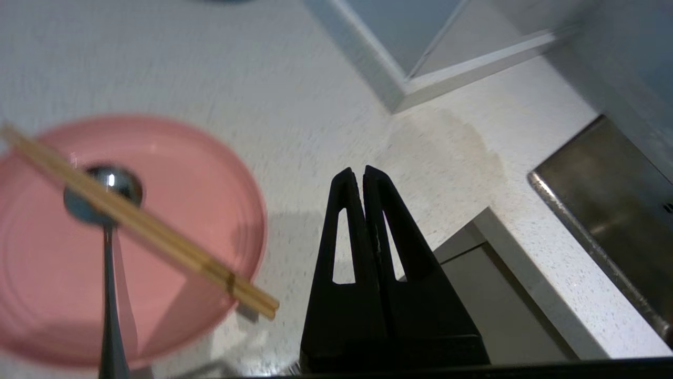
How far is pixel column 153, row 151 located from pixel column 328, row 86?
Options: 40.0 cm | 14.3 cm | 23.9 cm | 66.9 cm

23.9 cm

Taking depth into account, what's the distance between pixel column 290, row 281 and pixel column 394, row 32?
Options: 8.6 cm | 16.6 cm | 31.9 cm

31.9 cm

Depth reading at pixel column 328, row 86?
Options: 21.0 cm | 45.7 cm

45.7 cm

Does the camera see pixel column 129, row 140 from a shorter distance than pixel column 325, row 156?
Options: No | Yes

Yes

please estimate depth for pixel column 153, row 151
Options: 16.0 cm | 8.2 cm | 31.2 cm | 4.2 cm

31.2 cm

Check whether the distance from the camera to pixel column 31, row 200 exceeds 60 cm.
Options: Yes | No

No

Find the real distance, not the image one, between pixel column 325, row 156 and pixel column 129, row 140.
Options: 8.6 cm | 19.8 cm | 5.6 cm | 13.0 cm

19.8 cm

